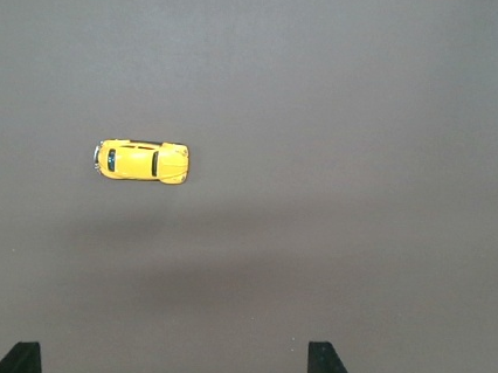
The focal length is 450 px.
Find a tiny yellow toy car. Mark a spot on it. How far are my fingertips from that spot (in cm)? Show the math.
Where the fingertips would meet: at (176, 350), depth ≈ 16.4 cm
Tiny yellow toy car: at (122, 159), depth ≈ 51.5 cm
Ahead = object depth − fingertip depth = 51.5 − 16.4 = 35.1 cm
Right of the fingertips ≈ -8.3 cm
Down from the fingertips ≈ -8.5 cm
Total distance = √(ahead² + right² + down²) = √(35.1² + (-8.3)² + (-8.5)²) = 37.1 cm
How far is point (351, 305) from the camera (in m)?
0.586
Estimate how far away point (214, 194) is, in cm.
55.8
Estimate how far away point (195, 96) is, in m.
0.538
